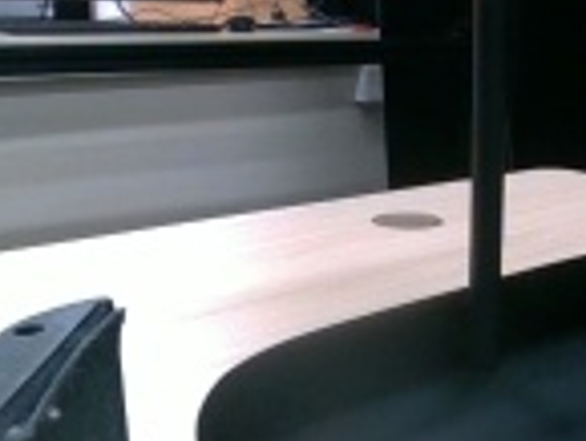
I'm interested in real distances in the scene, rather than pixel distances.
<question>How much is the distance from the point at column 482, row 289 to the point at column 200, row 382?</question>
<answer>Roughly 116 mm.</answer>
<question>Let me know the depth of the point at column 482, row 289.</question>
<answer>Its depth is about 319 mm.</answer>
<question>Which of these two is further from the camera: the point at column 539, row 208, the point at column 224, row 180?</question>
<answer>The point at column 224, row 180 is the more distant one.</answer>
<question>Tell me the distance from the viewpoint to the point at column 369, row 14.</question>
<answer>Roughly 1752 mm from the viewpoint.</answer>
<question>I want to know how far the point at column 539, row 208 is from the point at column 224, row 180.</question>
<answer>Somewhere around 1104 mm.</answer>
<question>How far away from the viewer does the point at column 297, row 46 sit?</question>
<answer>1638 mm.</answer>
